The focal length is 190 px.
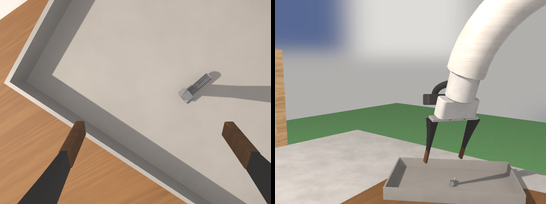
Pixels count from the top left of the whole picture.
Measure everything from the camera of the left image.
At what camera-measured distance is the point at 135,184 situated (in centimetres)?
19.8

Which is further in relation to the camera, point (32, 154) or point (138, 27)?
point (32, 154)

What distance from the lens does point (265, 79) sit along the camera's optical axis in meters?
0.174

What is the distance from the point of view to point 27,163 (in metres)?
0.201

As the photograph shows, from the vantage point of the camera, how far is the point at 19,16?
0.598 ft

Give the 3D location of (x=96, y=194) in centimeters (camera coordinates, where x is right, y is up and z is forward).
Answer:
(-4.1, -9.8, 20.1)

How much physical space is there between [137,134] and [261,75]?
0.127 metres

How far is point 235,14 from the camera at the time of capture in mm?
169

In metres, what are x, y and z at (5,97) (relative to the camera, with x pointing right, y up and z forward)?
(-0.132, 0.005, 0.193)

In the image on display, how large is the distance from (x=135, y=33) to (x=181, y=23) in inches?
1.70

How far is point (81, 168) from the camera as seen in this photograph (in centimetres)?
19.9

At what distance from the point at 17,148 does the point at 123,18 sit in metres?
0.171

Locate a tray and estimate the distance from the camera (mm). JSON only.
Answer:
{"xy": [143, 78], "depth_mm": 180}

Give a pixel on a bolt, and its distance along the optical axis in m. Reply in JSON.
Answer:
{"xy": [194, 89], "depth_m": 0.170}

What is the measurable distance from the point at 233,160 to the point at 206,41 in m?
0.117

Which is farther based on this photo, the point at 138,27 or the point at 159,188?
the point at 159,188

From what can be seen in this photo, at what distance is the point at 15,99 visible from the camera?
0.193 m

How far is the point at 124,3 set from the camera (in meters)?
0.173
